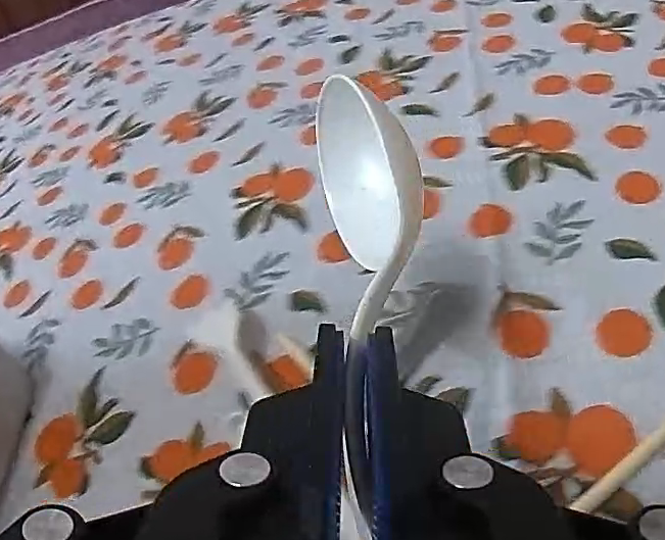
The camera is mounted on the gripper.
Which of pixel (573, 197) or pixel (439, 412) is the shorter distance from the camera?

Pixel (439, 412)

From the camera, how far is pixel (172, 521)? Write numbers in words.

Seventy-three millimetres

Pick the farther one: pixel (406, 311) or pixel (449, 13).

Pixel (449, 13)

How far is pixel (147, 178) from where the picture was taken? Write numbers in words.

Three hundred ninety-four millimetres

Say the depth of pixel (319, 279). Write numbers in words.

Two hundred eighty-three millimetres

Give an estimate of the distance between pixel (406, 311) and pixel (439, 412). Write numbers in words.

One hundred fifty-six millimetres

